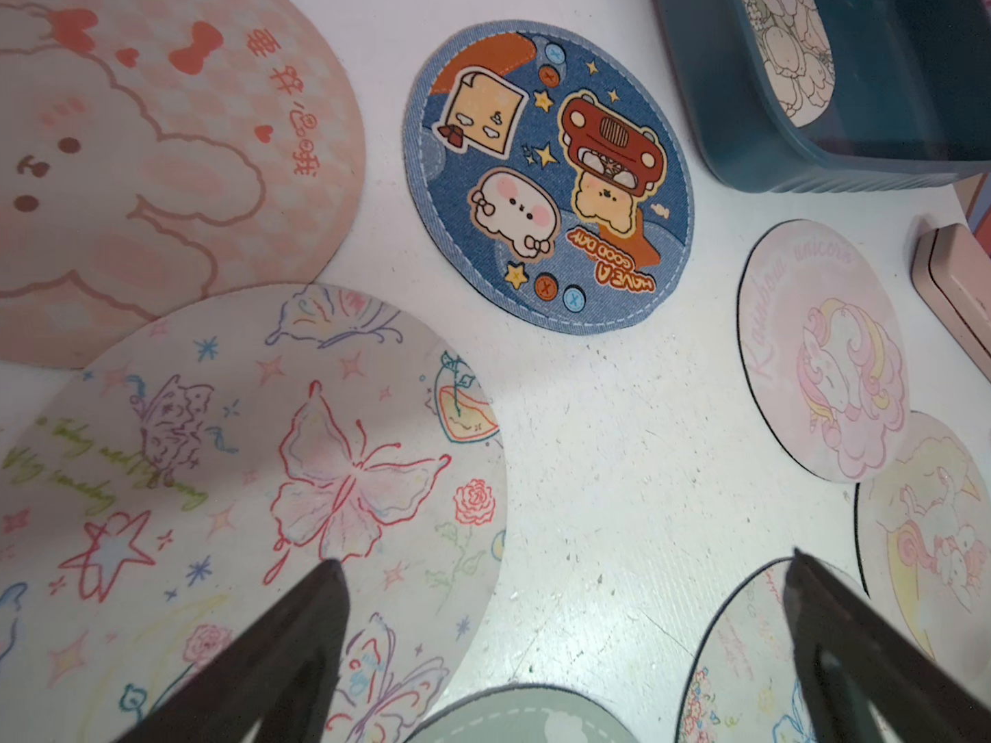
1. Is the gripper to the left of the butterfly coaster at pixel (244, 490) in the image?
no
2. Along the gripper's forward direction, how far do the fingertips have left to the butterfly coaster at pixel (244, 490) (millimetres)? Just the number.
66
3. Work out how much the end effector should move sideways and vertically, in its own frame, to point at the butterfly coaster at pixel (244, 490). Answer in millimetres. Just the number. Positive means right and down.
(-119, 42)
